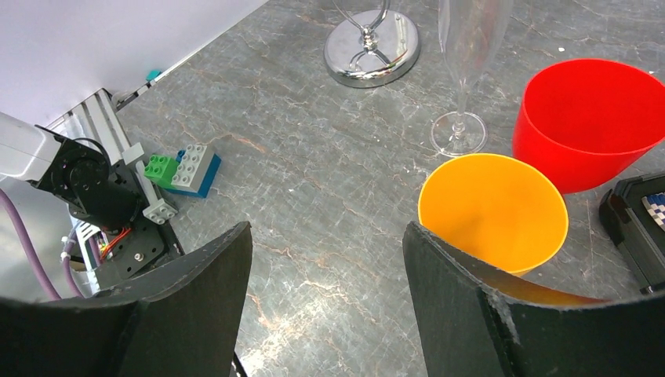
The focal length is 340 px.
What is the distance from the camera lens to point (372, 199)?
0.413 metres

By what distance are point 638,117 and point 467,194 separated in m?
0.123

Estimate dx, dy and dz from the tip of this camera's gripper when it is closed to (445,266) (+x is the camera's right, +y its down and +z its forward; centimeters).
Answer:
(3.4, 0.5, -5.6)

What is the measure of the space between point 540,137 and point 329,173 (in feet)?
0.860

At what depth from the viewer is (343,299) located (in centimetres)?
36.9

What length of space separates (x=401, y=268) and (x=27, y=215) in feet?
1.964

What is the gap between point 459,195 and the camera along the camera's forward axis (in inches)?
10.07

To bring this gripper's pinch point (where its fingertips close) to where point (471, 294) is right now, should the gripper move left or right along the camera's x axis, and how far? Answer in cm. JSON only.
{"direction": "right", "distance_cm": 3.4}

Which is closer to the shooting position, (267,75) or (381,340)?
(381,340)

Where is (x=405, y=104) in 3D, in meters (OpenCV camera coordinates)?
(0.102, -0.115, 0.461)

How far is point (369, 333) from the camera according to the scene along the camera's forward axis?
348mm

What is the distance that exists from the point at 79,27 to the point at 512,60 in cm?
68.9

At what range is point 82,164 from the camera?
15.00 inches

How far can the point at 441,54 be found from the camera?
48.5 cm

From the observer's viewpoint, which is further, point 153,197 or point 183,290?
point 153,197

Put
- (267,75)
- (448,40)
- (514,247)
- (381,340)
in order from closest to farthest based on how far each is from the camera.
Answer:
(514,247) < (448,40) < (381,340) < (267,75)

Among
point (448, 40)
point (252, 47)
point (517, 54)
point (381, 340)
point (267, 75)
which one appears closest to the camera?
point (448, 40)

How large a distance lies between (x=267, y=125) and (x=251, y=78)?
4.33 inches

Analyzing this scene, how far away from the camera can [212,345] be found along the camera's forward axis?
0.098 meters

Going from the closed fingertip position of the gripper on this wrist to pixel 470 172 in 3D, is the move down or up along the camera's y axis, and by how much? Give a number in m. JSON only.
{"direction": "up", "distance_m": 0.029}

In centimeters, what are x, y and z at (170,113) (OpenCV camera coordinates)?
(-27.2, -12.9, 57.4)

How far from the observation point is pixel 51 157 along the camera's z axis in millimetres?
357

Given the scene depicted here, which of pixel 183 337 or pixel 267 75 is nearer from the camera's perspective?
pixel 183 337

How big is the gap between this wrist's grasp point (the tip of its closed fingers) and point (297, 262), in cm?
26.3

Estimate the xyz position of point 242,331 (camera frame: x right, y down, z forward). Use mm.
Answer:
(-99, 159, 380)

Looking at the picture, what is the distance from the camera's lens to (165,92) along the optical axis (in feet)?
1.976

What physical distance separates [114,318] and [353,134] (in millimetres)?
423
